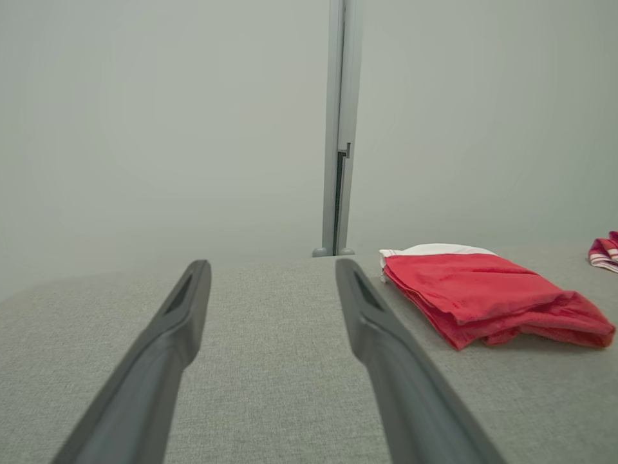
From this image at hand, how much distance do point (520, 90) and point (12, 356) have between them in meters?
1.018

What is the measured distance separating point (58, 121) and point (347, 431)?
797 mm

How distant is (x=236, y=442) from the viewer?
20.8 centimetres

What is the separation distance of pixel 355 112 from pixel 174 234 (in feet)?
1.701

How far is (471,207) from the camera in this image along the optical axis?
2.800 feet

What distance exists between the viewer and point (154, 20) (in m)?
0.605

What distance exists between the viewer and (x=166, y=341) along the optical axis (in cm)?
6.9

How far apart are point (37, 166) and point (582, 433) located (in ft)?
3.155

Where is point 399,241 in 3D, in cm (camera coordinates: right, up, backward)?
(23.8, -2.8, -86.2)

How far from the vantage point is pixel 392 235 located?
855mm

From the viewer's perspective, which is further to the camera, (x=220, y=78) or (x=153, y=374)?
(x=220, y=78)

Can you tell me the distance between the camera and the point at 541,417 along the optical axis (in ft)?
0.773

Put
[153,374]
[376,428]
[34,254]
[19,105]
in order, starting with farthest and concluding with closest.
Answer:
[34,254]
[19,105]
[376,428]
[153,374]

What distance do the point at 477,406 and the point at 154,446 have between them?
260 millimetres

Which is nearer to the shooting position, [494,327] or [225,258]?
[494,327]

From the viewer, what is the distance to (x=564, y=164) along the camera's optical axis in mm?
843

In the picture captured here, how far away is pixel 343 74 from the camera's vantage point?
70.2cm

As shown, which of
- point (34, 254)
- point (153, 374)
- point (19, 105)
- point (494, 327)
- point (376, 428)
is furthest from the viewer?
point (34, 254)

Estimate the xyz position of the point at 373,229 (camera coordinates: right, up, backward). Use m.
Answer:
(0.164, 0.006, -0.840)

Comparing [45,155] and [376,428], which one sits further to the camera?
[45,155]

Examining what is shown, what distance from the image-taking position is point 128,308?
1.172 feet

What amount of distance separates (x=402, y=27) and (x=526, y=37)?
280 mm

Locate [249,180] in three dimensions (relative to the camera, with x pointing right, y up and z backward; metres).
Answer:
(-0.143, 0.123, -0.752)
